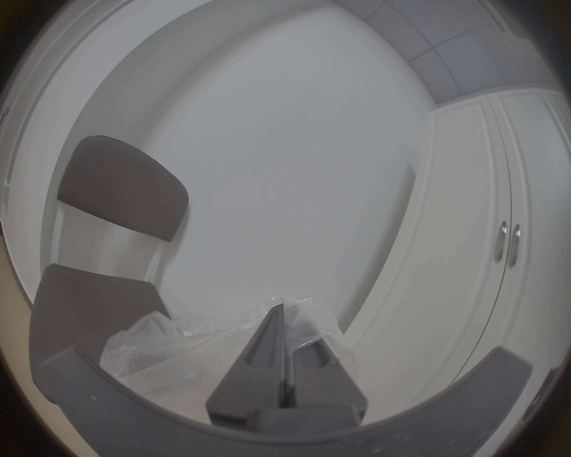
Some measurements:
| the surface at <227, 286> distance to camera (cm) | 56.7 |
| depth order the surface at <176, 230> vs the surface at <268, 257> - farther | surface at <268, 257> |
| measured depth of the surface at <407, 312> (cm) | 35.8 |
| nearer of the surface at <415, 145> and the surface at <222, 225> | surface at <222, 225> |
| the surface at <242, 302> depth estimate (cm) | 59.3 |
